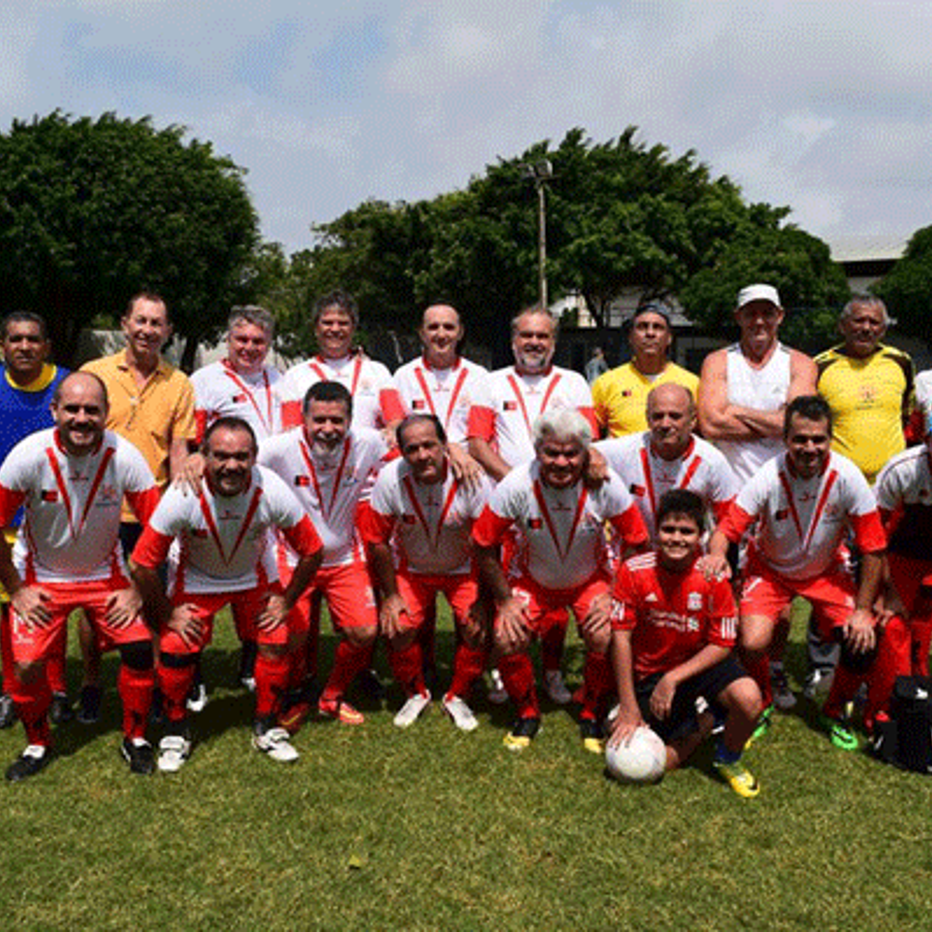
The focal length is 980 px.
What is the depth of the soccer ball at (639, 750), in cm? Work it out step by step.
Edges: (604, 753), (667, 753)
Real size ≈ 29.5 cm
Apparent size = 667 − 604 = 63 px
Distance from the camera = focal length × real size / apparent size = 980 × 29.5 / 63 = 458.9 cm
